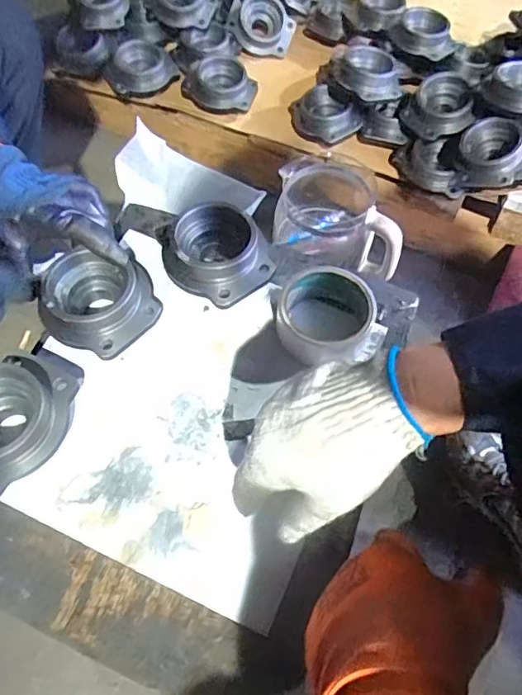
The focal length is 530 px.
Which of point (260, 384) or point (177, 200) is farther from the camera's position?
point (177, 200)

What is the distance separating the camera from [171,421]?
48.0cm

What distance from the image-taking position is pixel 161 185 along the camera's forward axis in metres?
0.95

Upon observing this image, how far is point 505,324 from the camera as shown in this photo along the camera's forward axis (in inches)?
11.18

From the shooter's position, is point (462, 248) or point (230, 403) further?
point (462, 248)

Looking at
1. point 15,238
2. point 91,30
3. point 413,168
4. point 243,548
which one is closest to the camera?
point 243,548

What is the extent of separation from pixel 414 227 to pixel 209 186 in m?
0.36

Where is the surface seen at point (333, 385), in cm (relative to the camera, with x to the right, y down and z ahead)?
(4.0, 2.1, 29.7)

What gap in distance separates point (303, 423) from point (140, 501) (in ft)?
0.71

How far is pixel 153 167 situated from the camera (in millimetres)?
932

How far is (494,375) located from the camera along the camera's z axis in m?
0.27

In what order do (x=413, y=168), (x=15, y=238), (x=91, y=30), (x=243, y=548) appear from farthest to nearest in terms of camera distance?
(x=91, y=30) → (x=413, y=168) → (x=15, y=238) → (x=243, y=548)

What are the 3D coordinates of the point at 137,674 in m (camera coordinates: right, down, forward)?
(-0.093, 0.247, 0.400)

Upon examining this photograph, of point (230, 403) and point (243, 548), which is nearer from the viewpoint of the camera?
point (243, 548)

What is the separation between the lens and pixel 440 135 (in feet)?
2.67

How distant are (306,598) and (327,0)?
1.08 meters

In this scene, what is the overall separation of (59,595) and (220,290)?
11.54 inches

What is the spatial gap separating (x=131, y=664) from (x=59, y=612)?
6.9 cm

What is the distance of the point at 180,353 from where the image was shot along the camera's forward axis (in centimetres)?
51.7

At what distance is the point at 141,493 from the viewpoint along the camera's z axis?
17.65 inches

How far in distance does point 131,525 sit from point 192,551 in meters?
0.06

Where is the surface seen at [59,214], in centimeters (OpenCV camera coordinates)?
(-18.4, -12.2, 48.5)

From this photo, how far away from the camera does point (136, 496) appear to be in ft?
1.47
